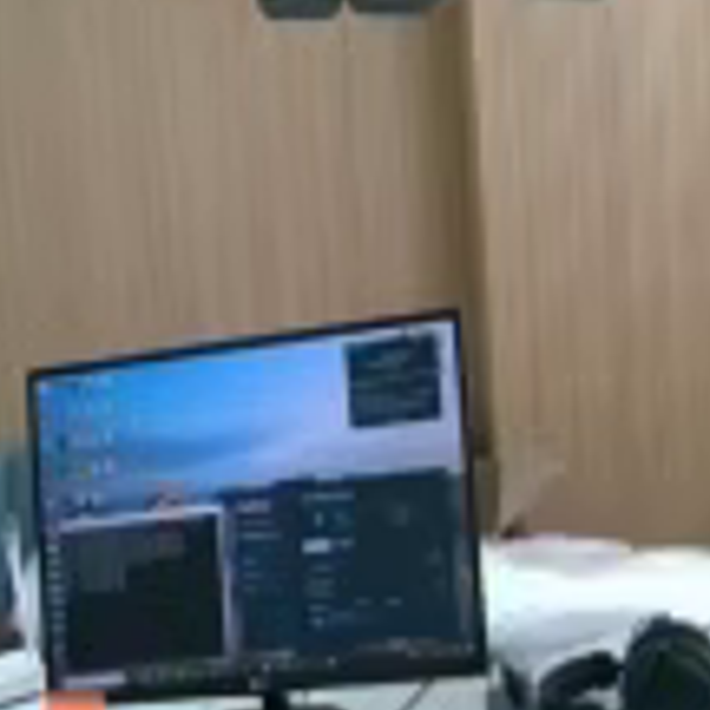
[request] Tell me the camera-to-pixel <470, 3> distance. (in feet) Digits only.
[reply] 8.3
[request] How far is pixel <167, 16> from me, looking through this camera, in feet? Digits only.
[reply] 8.9
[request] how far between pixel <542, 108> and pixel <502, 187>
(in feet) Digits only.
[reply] 0.6
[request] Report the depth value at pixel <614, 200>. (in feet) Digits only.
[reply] 8.6
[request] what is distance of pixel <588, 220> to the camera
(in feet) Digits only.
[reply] 8.5
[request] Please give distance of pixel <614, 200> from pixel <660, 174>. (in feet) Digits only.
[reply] 0.5
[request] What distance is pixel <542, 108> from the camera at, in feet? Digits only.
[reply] 8.4
